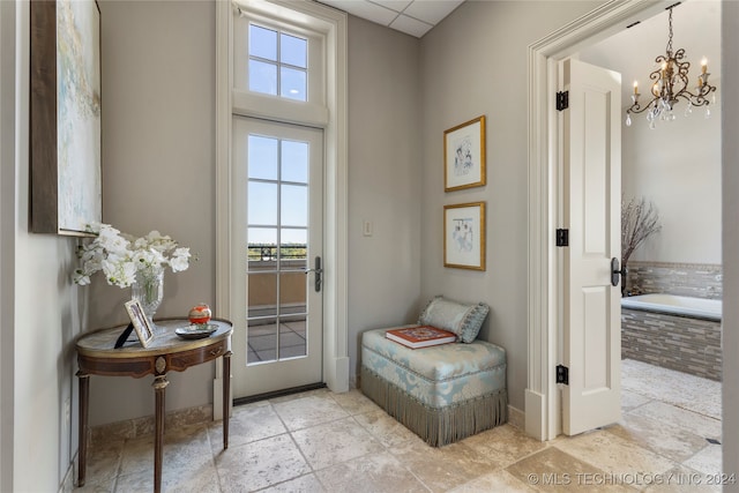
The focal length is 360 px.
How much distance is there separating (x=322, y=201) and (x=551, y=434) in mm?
2144

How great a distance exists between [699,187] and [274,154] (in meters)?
4.57

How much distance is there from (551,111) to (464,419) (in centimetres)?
185

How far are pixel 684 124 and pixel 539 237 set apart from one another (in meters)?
3.55

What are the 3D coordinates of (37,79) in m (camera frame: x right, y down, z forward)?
(-1.07, -0.54, 1.18)

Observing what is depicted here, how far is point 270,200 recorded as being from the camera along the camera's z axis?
2.67 metres

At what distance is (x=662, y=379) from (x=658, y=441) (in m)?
1.24

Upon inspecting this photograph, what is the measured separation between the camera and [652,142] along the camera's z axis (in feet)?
14.6

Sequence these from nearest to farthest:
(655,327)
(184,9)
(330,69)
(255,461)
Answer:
(255,461), (184,9), (330,69), (655,327)

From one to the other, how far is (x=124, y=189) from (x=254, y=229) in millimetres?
807

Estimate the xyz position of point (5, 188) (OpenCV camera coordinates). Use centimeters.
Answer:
(-105, -17, 106)

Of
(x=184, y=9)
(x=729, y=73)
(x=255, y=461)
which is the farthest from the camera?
(x=184, y=9)

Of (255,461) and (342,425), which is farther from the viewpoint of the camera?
(342,425)

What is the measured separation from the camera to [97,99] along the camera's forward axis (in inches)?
74.6

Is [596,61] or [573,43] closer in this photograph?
[573,43]

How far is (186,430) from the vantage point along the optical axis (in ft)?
7.21

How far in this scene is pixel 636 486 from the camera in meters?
1.67

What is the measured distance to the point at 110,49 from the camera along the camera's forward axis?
2051mm

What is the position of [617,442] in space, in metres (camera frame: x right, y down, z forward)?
(1.39, 1.10, 2.05)

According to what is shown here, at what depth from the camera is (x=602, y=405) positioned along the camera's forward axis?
221 cm

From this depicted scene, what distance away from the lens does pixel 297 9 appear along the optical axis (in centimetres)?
257

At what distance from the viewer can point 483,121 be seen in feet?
8.13

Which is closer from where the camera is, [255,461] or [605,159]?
[255,461]
